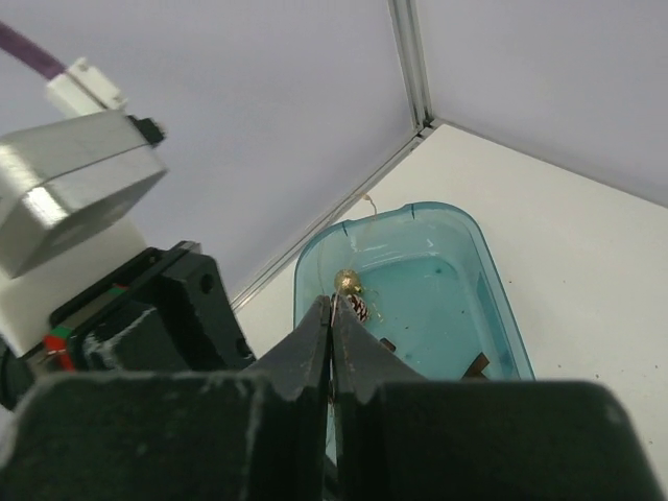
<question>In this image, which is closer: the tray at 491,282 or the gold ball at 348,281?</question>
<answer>The tray</answer>
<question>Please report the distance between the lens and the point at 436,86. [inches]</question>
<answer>28.7 in</answer>
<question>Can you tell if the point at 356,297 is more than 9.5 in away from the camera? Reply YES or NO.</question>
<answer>YES</answer>
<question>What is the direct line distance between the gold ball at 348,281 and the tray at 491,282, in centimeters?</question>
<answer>20.3 cm</answer>
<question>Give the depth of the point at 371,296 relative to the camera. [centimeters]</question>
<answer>59.7 cm</answer>
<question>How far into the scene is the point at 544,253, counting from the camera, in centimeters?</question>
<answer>55.1 cm</answer>
